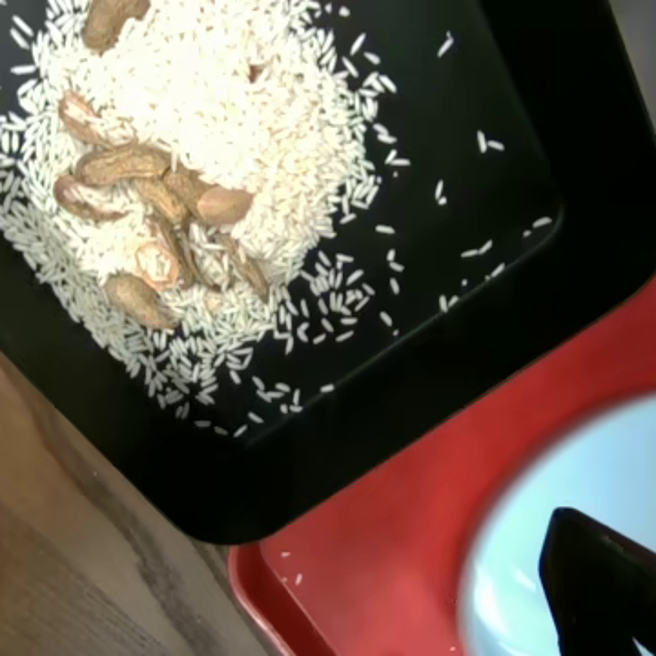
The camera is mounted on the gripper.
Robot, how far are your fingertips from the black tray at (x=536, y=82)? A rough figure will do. about 173 millimetres
